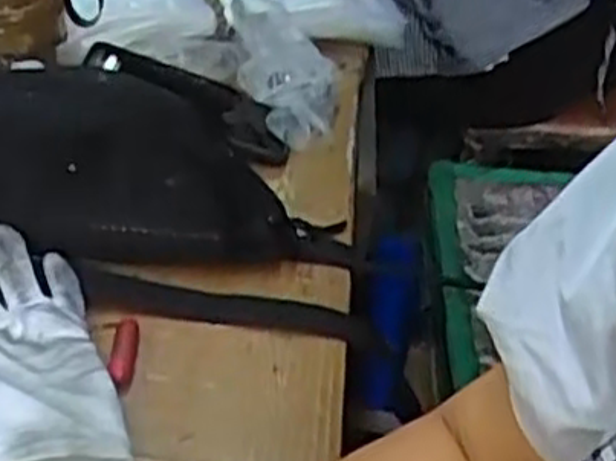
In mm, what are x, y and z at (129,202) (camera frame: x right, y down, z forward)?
(-106, -17, 594)

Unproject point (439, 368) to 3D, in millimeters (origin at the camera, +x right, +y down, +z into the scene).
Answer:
(111, 117, 865)

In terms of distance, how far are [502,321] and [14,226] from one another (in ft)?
1.064

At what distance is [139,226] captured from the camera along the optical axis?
601 millimetres

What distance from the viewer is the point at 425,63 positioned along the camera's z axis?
3.670ft

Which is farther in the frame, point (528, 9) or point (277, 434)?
point (528, 9)

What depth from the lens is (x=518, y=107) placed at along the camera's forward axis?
1.173 meters

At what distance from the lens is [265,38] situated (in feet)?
2.581

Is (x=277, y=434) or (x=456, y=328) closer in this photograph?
(x=277, y=434)

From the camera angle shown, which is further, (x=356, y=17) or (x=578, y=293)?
(x=356, y=17)

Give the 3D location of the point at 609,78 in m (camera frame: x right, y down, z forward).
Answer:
(0.351, -0.178, 1.205)

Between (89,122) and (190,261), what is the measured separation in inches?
4.04

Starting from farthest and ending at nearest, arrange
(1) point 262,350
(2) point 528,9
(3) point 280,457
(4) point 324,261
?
(2) point 528,9
(4) point 324,261
(1) point 262,350
(3) point 280,457

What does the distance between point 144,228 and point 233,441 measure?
0.502 feet

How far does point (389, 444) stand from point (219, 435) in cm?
12.5

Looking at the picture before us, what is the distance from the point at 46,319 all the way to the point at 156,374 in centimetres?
6.7

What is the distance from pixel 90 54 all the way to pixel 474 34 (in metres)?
0.480

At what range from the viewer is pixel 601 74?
1195 mm

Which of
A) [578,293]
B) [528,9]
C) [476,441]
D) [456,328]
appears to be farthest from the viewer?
[528,9]

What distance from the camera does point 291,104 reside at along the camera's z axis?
74.4 cm

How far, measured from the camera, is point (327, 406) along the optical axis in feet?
1.775

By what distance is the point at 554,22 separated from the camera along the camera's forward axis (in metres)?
1.088

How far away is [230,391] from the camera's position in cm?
53.7
